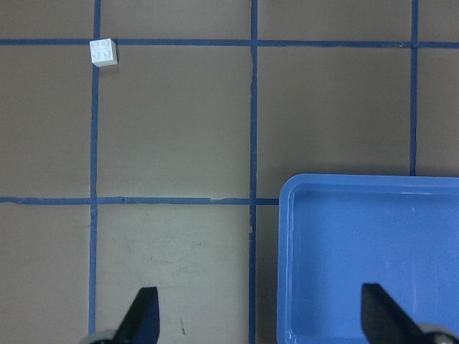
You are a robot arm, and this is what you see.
My camera shows the block at (102, 48); should I move up or down in this frame to point straight at it?
1) down
2) up
Answer: 2
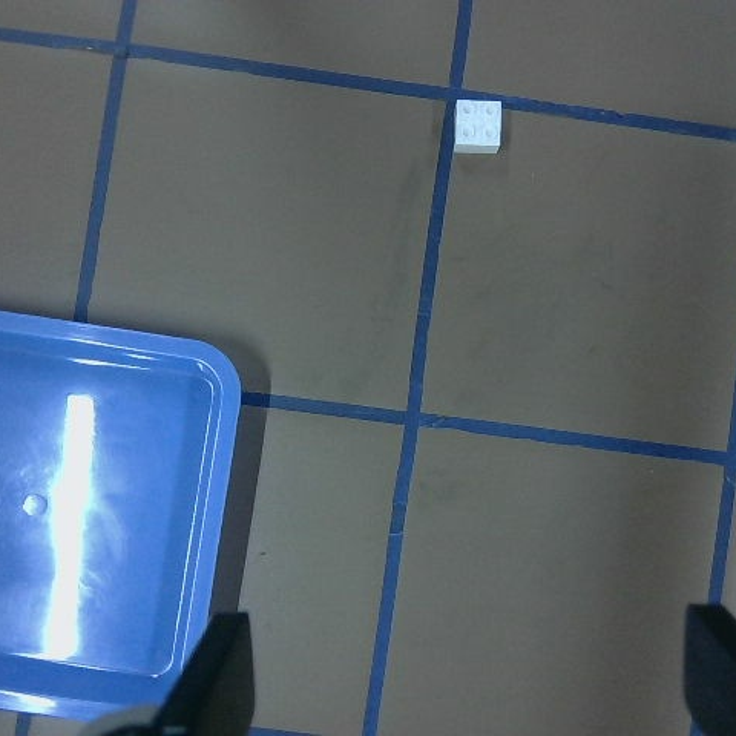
My camera shows the block at (477, 115); should I move up or down in this frame to point straight at it?
1) up
2) down
Answer: 1
